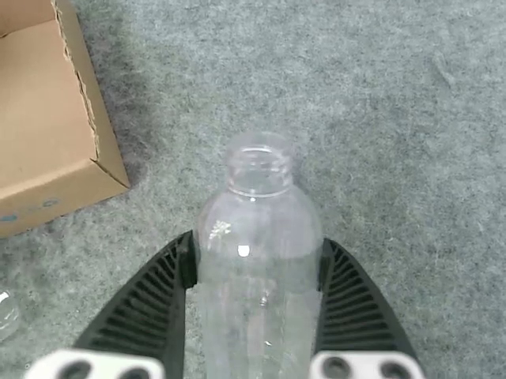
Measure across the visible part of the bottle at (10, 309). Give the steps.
Real size ≈ 2.5 cm
Opposite edges: (10, 293), (10, 335)
Apparent size = 335 − 293 = 42 px
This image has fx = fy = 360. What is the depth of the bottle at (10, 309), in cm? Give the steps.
Distance = focal length × real size / apparent size = 360 × 2.5 / 42 = 21.4 cm
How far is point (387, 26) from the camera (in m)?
0.274
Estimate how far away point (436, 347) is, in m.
0.207
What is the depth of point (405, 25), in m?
0.275
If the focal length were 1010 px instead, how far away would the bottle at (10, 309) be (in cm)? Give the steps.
Distance = focal length × real size / apparent size = 1010 × 2.5 / 42 = 60.1 cm
